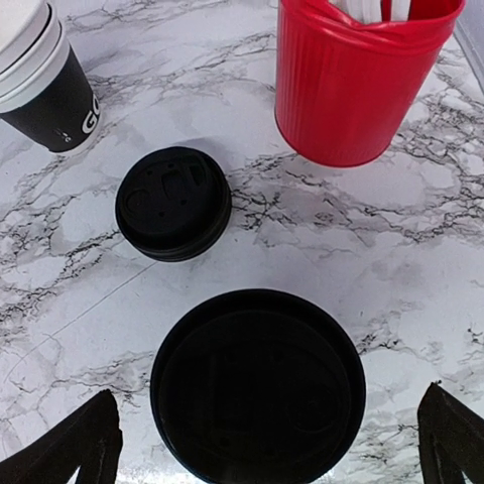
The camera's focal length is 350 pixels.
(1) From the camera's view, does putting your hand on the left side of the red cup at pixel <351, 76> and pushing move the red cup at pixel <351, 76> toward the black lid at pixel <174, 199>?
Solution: No.
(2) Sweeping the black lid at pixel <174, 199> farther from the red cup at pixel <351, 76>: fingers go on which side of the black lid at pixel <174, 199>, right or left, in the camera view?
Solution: Right.
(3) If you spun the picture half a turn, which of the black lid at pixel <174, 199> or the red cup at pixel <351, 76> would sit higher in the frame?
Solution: The black lid.
